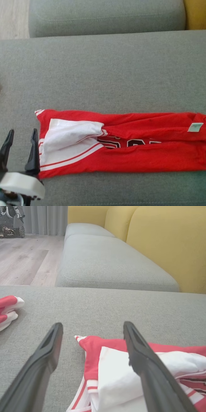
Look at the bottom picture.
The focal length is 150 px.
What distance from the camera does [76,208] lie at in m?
2.54

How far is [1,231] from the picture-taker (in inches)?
102.99

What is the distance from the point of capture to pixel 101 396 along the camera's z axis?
17.3 centimetres

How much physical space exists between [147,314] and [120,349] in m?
0.16

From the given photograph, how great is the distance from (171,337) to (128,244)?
4.559 feet

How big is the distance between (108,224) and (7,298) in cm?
238.7

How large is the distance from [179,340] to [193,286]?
0.52 metres

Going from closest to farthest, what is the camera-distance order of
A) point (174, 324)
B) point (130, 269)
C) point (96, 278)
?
point (174, 324) → point (96, 278) → point (130, 269)

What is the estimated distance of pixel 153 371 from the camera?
0.07 meters

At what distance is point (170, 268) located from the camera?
86.1cm

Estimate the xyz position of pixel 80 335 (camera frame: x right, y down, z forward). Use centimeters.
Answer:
(-3.8, 4.5, 25.3)

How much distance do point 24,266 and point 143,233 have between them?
1212mm

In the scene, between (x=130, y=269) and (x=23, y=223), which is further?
(x=23, y=223)

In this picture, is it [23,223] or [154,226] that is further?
[23,223]

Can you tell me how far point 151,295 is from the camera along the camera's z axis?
0.47 meters

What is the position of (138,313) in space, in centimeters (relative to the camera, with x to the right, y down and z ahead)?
(8.2, 0.9, 36.7)

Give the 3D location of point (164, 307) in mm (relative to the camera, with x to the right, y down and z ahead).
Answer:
(157, -3, 403)

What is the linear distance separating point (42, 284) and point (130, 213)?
1100mm

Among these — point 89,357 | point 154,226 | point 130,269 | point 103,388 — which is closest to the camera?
point 103,388

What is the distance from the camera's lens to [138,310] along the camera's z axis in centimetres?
37.8

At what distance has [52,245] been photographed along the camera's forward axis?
2572 millimetres

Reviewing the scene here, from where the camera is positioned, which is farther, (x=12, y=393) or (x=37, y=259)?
(x=37, y=259)

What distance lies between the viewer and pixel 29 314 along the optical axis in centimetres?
31.6
